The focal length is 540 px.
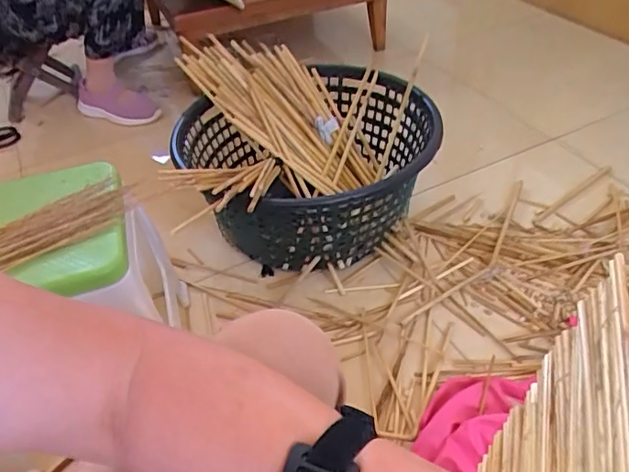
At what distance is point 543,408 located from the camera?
1.632ft

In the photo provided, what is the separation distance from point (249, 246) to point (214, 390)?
2.631ft

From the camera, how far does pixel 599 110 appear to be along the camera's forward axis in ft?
4.654

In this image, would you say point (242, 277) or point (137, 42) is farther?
point (137, 42)

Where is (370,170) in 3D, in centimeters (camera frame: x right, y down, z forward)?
(13.4, -15.6, 127.3)

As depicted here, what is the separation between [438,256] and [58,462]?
29.35 inches

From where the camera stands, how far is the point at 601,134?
1.347 metres

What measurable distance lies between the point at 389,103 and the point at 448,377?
62.9cm

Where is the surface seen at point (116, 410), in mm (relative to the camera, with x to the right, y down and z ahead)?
(-104, 92, 285)

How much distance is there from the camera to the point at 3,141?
1.470 m

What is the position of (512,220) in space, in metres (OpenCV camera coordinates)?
(0.417, -0.033, 1.136)

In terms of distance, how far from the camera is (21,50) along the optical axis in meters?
1.520

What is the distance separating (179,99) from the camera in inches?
69.52

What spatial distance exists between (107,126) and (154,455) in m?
1.465

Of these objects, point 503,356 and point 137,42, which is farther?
point 137,42

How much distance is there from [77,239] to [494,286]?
0.724 m

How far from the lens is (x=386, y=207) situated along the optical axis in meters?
0.996

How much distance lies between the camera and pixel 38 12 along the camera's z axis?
128.2 cm

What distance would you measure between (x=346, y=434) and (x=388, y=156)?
101.1cm

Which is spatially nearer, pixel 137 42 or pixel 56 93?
pixel 137 42

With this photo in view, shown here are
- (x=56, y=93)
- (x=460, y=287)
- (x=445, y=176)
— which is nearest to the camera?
(x=460, y=287)

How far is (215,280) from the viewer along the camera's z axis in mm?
1091

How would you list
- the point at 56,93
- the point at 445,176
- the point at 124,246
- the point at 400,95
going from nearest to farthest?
the point at 124,246
the point at 400,95
the point at 445,176
the point at 56,93
